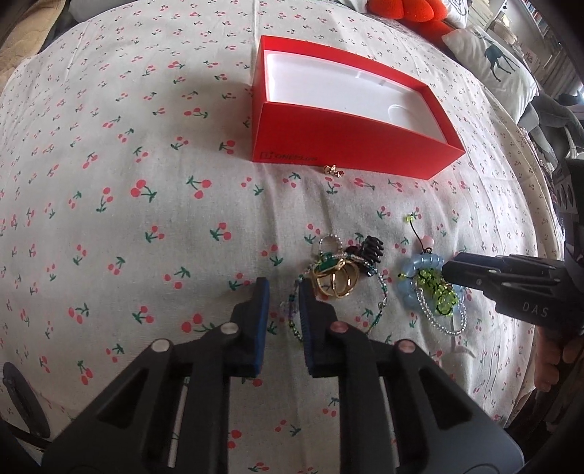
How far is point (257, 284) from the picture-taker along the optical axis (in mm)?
108

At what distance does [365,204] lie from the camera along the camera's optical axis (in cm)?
15.5

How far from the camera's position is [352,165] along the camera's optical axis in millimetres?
162

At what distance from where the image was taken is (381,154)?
0.149 metres

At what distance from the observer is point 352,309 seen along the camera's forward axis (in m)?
0.129

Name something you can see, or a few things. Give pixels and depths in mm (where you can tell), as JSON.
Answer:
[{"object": "open red box", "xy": [350, 146], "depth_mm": 139}, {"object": "black clip", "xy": [372, 249], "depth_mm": 130}, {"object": "small gold earring", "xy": [333, 168], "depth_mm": 161}, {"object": "thin beaded bracelet", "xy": [296, 321]}]

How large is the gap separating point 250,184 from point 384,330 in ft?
0.428

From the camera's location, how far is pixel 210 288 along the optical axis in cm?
11.3

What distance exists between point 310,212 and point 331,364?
0.098 m

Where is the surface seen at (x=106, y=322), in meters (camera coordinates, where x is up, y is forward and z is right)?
(-0.054, 0.091, -0.101)

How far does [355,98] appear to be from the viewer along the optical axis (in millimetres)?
150

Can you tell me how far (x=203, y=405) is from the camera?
4.3 cm

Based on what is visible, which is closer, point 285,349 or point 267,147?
point 285,349

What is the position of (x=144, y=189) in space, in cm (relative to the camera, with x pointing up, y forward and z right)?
(2.5, 11.9, -8.6)

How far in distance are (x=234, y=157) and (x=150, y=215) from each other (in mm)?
67

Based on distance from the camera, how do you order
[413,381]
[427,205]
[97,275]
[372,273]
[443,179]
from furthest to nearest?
[443,179] → [427,205] → [372,273] → [97,275] → [413,381]

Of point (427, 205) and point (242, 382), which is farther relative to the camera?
point (427, 205)

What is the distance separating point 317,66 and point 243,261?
16.4 centimetres
